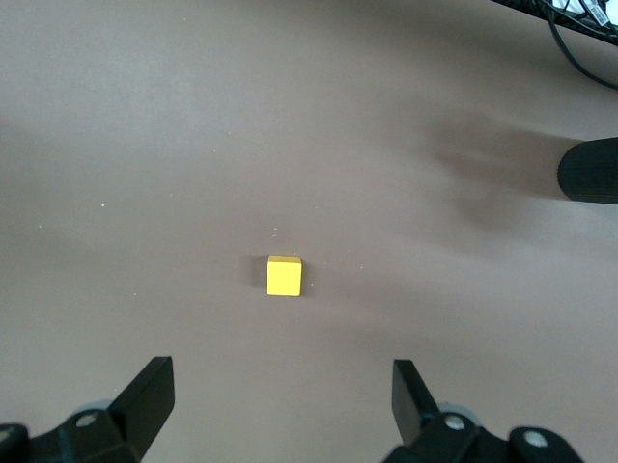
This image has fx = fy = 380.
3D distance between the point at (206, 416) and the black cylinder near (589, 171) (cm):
70.5
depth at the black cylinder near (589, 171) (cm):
52.4
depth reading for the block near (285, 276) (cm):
54.8
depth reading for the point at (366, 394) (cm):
63.6
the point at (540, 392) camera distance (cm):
65.1
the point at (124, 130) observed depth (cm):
55.2
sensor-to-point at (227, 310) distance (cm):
60.2
